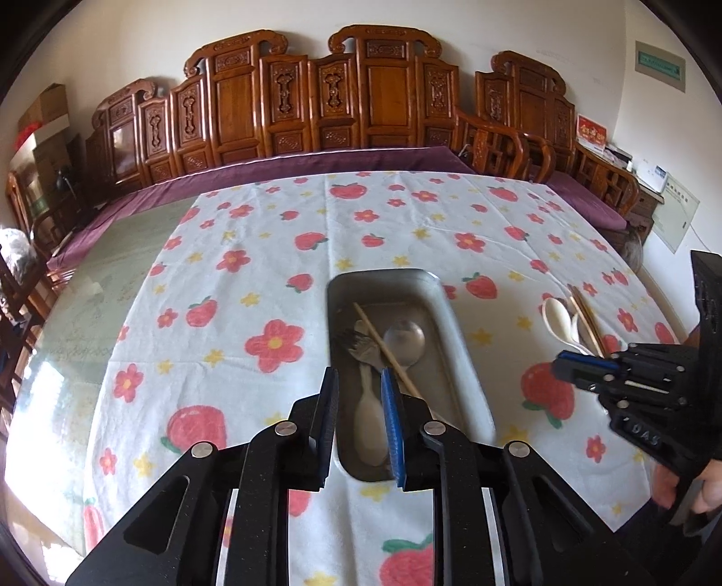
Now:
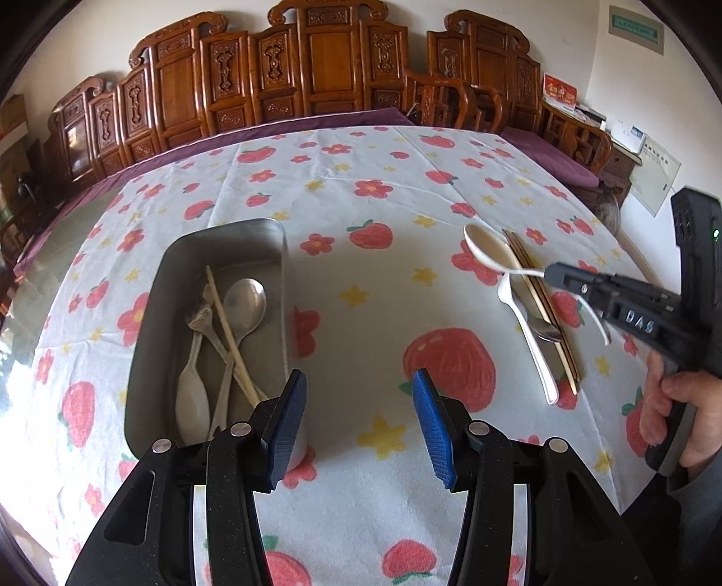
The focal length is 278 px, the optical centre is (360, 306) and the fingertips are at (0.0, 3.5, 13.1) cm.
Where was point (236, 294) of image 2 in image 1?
[397, 332]
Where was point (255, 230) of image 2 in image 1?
[406, 277]
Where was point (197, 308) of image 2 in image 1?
[354, 340]
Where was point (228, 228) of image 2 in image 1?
[384, 273]
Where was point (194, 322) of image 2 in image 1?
[362, 354]
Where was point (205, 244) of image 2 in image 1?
[357, 283]
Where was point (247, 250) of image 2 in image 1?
[391, 292]
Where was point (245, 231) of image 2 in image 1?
[397, 277]
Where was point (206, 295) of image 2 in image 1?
[360, 329]
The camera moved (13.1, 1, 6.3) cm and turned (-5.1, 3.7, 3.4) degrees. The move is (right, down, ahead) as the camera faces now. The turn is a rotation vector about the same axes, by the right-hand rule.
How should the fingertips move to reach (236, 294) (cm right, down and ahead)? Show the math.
Match in image 1: (397, 332)
Lens distortion: too large to triangulate
Depth by eye ≈ 23.0 cm
Right of the camera ≈ -11.1 cm
Down from the camera ≈ -1.1 cm
From the fingertips = (right, down, depth) - fingertips = (-11.1, -1.1, 23.0) - (0.0, 3.5, 13.1) = (-11.1, -4.6, 9.9) cm
Between the fingers? no
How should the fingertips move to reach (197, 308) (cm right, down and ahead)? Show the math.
Match in image 1: (354, 340)
Lens distortion: too large to triangulate
Depth by eye ≈ 23.0 cm
Right of the camera ≈ -15.4 cm
Down from the camera ≈ 0.1 cm
From the fingertips = (right, down, depth) - fingertips = (-15.4, 0.1, 23.0) - (0.0, 3.5, 13.1) = (-15.4, -3.4, 9.9) cm
Between the fingers? no
